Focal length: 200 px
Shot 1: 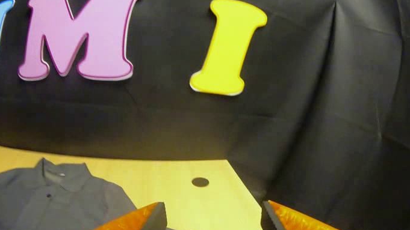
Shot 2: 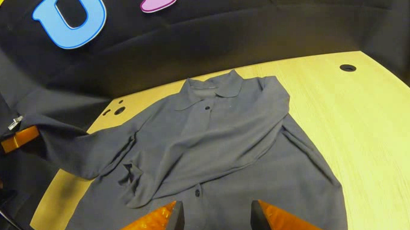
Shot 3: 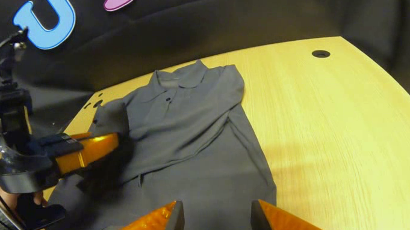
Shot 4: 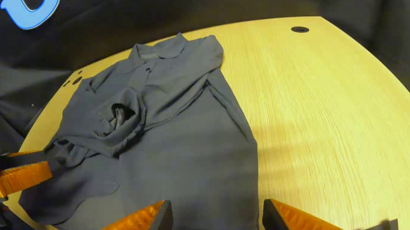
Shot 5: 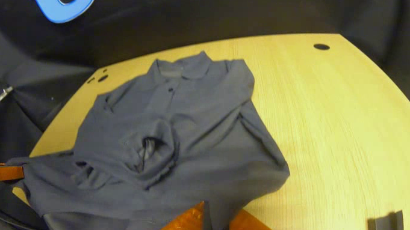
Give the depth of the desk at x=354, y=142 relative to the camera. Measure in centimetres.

roughly 23.8 centimetres

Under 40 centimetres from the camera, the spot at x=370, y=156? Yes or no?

yes

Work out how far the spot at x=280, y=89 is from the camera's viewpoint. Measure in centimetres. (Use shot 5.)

roughly 39.1 centimetres

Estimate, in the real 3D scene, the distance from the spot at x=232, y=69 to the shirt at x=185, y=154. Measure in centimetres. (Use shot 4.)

roughly 22.9 centimetres

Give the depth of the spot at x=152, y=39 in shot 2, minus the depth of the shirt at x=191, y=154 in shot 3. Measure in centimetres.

23.8 centimetres

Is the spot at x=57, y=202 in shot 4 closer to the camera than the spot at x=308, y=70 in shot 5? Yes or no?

yes

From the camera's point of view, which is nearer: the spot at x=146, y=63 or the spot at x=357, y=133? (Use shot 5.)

the spot at x=357, y=133

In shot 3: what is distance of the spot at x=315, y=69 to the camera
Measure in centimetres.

roughly 39.9 centimetres

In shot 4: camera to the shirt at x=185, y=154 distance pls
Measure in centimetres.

roughly 27.2 centimetres

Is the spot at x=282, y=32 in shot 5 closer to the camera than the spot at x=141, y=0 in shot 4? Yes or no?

no

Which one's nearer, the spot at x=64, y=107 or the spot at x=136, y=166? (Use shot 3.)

the spot at x=136, y=166

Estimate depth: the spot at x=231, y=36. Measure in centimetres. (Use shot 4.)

roughly 52.0 centimetres

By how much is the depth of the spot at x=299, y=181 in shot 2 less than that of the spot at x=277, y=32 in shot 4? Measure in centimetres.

22.0 centimetres

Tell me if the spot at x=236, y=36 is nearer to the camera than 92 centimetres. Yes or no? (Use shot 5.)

yes

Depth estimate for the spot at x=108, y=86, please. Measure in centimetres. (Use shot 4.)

roughly 52.8 centimetres

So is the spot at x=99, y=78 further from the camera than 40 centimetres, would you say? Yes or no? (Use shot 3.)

yes

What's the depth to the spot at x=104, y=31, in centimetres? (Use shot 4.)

roughly 57.9 centimetres

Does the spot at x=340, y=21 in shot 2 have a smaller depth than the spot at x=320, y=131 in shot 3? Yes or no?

no

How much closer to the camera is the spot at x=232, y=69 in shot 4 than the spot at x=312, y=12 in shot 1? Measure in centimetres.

11.6 centimetres

